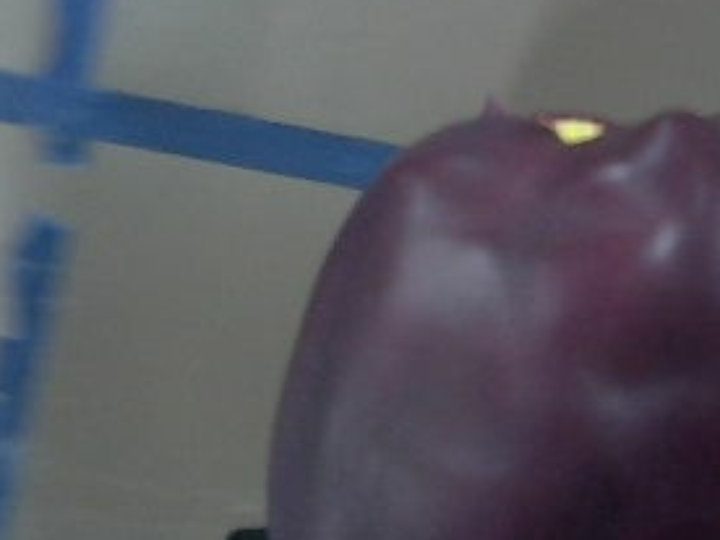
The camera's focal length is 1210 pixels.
> camera distance: pixel (473, 233) less than pixel (236, 19)?
yes
> How far away does pixel (63, 243) sit from the point where this was shot, in millimetres?
238 millimetres
> Does pixel (416, 131) lie beyond 100 millimetres of the camera?
yes
> Is pixel (405, 76) or pixel (403, 405) the nearer one?
pixel (403, 405)
